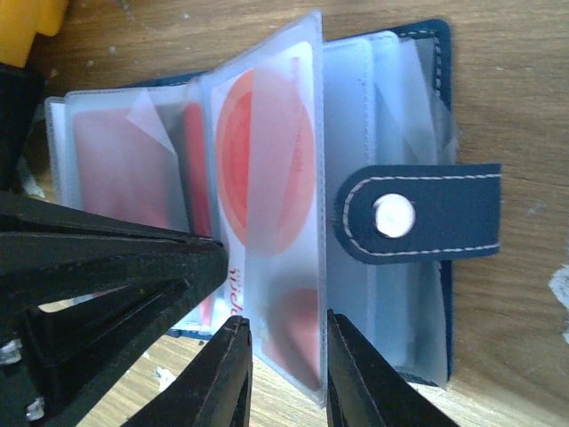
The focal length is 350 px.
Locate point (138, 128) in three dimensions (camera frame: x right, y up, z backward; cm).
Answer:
(-5.4, 3.2, -12.7)

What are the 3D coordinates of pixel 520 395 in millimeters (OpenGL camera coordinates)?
(65, -50, -96)

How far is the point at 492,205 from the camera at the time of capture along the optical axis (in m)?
0.080

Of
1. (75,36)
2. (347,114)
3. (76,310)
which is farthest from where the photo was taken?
(75,36)

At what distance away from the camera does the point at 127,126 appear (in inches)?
5.05

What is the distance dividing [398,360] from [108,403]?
0.500 feet

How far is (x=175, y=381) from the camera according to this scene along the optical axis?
61mm

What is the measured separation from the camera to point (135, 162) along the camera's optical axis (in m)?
0.131

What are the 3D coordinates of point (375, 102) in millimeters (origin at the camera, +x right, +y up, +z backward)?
(24, 30, -94)

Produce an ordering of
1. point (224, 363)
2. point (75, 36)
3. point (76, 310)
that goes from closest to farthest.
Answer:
1. point (224, 363)
2. point (76, 310)
3. point (75, 36)

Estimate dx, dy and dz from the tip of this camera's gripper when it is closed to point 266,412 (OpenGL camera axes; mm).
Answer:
(-8, -43, -38)

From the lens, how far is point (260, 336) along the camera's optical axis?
10.6cm

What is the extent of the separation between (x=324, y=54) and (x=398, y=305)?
0.075 metres

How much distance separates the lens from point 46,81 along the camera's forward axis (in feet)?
0.565

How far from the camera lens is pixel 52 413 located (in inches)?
3.57

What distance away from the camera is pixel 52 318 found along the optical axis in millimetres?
114

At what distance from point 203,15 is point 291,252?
97 millimetres

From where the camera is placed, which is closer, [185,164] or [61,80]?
[185,164]

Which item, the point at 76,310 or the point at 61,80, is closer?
the point at 76,310

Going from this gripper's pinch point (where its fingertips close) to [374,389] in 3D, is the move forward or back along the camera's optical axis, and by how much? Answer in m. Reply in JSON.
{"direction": "back", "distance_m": 0.038}

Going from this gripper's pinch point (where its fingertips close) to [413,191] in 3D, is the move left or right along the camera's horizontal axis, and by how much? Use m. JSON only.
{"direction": "right", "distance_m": 0.028}

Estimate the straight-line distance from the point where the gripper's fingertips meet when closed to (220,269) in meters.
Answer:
0.035

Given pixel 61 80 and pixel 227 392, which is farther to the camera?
pixel 61 80

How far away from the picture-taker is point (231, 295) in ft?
0.393

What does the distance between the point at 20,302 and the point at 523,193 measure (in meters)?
0.123

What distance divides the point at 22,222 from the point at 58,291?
27mm

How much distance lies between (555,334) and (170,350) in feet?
0.458
